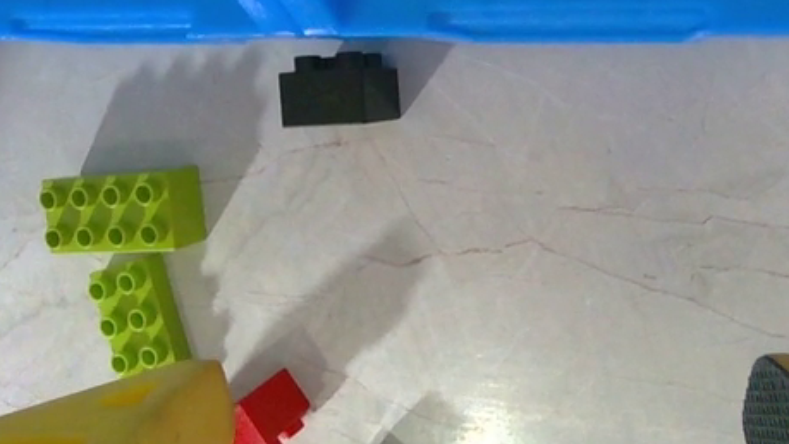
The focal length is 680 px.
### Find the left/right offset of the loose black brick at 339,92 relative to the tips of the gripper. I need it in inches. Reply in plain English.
1.9 inches to the left, approximately.

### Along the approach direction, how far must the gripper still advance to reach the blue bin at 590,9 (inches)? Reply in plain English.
Roughly 4.2 inches.

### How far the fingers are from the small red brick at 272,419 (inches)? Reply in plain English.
My estimate: 7.6 inches.

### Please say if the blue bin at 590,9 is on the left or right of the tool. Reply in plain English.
Going by the photo, right.

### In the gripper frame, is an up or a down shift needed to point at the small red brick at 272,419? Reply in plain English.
Move down.

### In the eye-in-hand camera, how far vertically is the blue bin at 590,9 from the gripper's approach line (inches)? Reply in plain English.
Moving 1.0 inches up aligns it.

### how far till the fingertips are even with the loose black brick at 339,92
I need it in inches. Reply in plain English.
Approx. 5.6 inches.

